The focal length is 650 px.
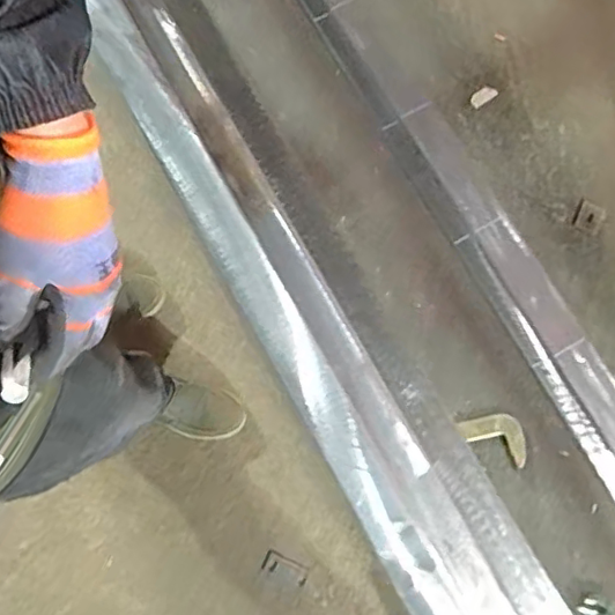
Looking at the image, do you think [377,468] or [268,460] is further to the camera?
[268,460]

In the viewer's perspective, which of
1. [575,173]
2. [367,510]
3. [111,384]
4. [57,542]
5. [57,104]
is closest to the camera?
[57,104]

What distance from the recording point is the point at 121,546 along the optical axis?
125.2 cm

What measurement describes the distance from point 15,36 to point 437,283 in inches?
44.13

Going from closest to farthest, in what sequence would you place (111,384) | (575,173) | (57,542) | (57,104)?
(57,104)
(111,384)
(57,542)
(575,173)

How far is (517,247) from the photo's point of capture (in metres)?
0.626

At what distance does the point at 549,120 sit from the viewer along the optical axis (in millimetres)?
1367

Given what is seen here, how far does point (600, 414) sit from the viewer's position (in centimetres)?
62.3

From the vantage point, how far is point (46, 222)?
14.97 inches

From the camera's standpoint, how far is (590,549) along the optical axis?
1280 millimetres

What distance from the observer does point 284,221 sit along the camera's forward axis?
0.577 m

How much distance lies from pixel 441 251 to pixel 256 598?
2.504 feet

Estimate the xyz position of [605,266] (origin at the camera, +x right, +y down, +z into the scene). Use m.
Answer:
(0.614, -0.086, 1.365)

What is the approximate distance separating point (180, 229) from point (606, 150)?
0.898 metres

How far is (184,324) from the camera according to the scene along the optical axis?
130.1cm

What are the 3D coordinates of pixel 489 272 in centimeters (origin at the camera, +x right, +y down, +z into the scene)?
(17.5, -3.4, 63.4)

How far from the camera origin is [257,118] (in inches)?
24.80

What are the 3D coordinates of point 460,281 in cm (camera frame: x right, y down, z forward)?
(31.4, -5.4, 135.0)

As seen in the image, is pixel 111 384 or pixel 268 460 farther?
pixel 268 460

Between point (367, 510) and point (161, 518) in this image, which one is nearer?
point (367, 510)

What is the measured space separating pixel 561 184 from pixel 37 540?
4.091ft

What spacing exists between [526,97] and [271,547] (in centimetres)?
104.9

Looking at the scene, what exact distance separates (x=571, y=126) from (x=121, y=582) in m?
1.278
